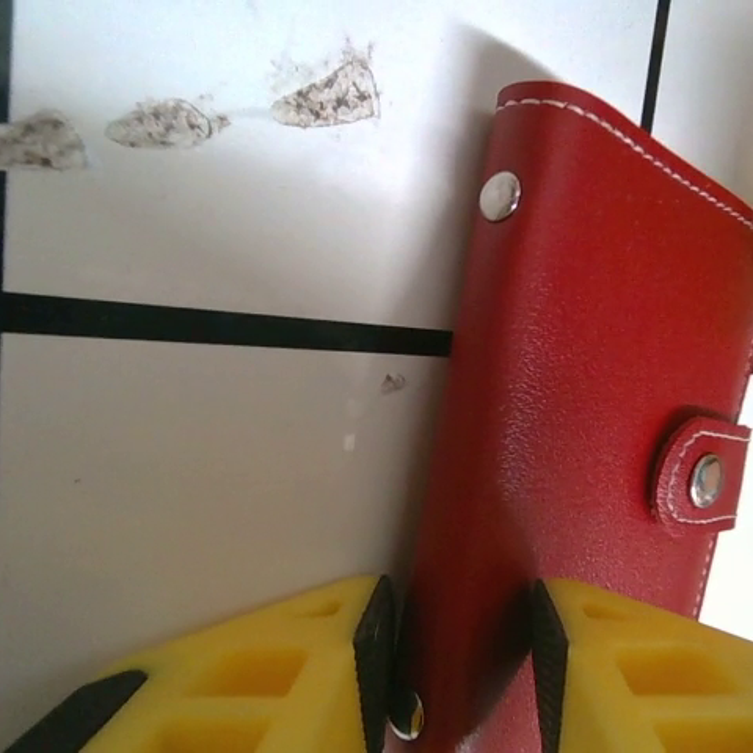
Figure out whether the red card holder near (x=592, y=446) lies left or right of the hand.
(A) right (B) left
A
